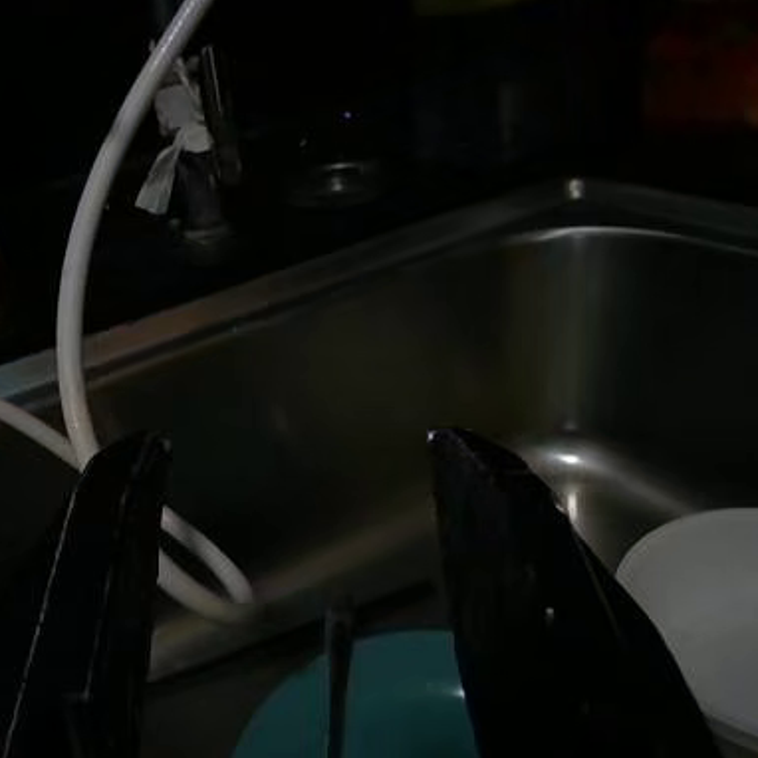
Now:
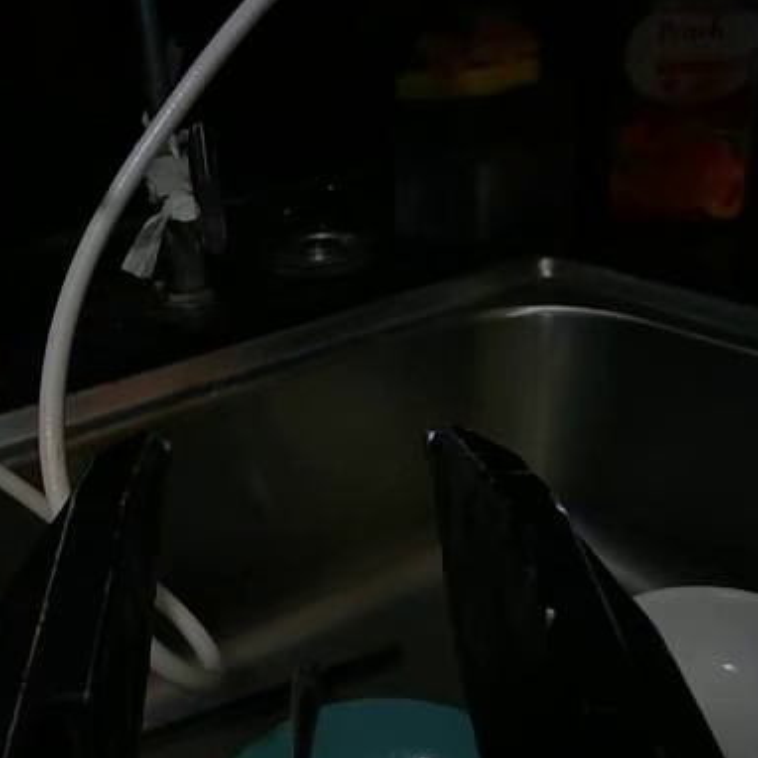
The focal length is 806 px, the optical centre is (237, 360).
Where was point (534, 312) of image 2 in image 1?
[565, 234]
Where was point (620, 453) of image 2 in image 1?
[656, 377]
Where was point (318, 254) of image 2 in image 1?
[337, 184]
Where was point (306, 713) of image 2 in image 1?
[340, 647]
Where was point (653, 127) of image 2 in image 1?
[688, 32]
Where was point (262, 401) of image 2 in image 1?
[285, 336]
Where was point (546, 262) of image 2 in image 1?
[576, 184]
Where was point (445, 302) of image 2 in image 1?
[470, 228]
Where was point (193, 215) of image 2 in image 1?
[206, 145]
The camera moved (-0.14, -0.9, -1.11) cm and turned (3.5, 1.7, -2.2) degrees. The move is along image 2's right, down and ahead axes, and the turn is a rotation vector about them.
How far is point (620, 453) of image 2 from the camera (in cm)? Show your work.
Same point in image 1: (656, 377)
Lens distortion: small
Corrected for the turn = (656, 377) rotated by (-3.5, -1.7, 2.2) degrees = (626, 441)
Parallax in y = 441 - 453 = -12 px
Pixels from centre = 441 - 360 = 81 px
Depth = (focal length * move down - pixels from centre * move ahead) / parallax = (806 * (-0.9) - 81 * (-1.11)) / (-12) = (-725.4 - (-89.91)) / (-12) = -635.49 / (-12) = 53.0 cm
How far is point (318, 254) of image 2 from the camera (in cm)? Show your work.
Same point in image 1: (337, 184)
Lens distortion: small
Corrected for the turn = (337, 184) rotated by (-3.5, -1.7, 2.2) degrees = (317, 239)
Parallax in y = 239 - 254 = -15 px
Pixels from centre = 239 - 360 = -121 px
Depth = (focal length * move down - pixels from centre * move ahead) / parallax = (806 * (-0.9) - (-121) * (-1.11)) / (-15) = (-725.4 - 134.31) / (-15) = -859.71 / (-15) = 57.3 cm
